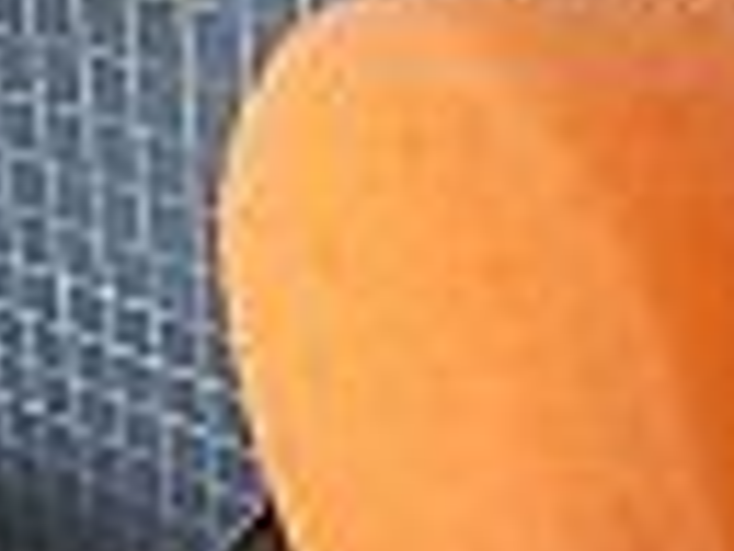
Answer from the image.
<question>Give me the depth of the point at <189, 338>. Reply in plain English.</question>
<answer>The point at <189, 338> appears at a camera distance of 85.6 cm.</answer>
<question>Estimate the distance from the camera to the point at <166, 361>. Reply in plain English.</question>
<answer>The point at <166, 361> lies at roughly 88.3 cm from the camera.</answer>
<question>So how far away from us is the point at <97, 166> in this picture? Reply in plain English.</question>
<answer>From where the picture was taken, the point at <97, 166> is about 83.9 cm away.</answer>
